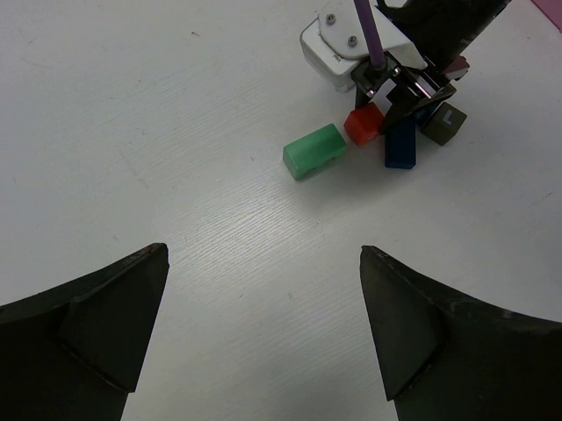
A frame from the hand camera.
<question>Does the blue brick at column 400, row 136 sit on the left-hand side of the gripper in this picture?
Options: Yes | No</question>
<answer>No</answer>
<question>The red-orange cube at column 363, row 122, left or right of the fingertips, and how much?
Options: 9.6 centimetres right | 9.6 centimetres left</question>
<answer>9.6 centimetres right</answer>
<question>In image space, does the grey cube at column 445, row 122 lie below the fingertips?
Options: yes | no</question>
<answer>no</answer>
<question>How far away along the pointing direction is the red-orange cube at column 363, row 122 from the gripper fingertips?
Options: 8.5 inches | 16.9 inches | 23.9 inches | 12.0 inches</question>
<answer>8.5 inches</answer>
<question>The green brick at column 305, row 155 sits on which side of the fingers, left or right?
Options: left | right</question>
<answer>right</answer>
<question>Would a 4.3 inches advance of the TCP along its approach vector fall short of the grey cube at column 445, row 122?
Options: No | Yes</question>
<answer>Yes</answer>
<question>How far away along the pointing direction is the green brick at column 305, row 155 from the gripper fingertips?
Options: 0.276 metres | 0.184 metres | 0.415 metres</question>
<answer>0.184 metres</answer>
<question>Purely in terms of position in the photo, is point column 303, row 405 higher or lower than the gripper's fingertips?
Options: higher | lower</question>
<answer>lower</answer>
